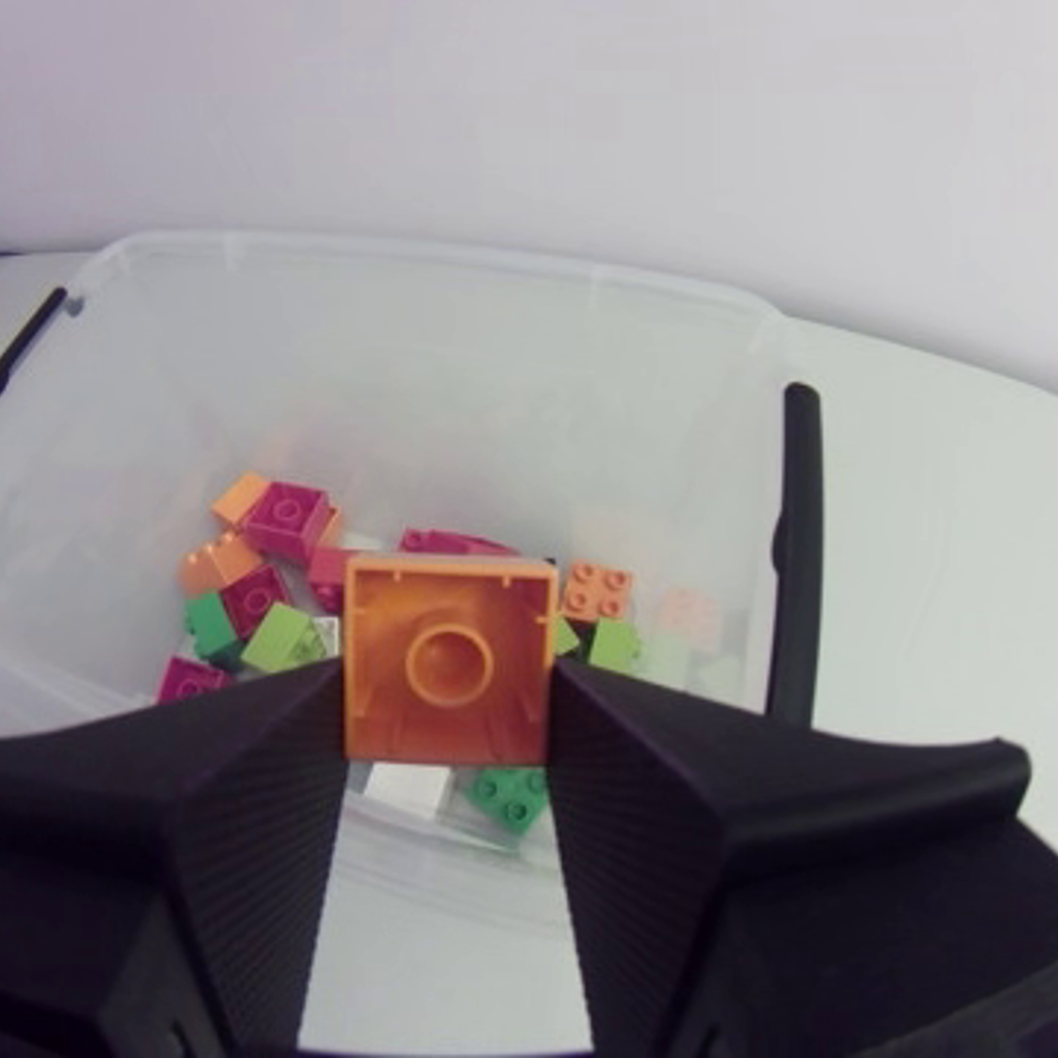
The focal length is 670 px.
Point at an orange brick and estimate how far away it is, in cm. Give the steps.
Position in the image: (448, 653)
Endpoints: (343, 653), (554, 663)
Span in the image = sqrt((554 - 343)^2 + (663 - 653)^2) = 211 px
True span: about 3.3 cm
Depth = focal length * true span / span in the image = 670 * 3.3 / 211 = 10.5 cm
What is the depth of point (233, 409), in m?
0.312
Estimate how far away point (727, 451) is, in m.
0.219
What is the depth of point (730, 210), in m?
0.401
